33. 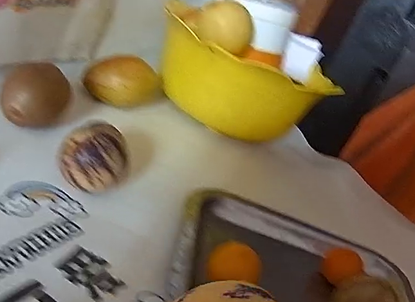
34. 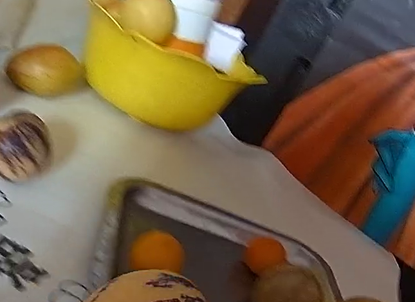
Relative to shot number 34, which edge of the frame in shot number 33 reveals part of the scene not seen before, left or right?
left

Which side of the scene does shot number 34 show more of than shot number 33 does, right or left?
right

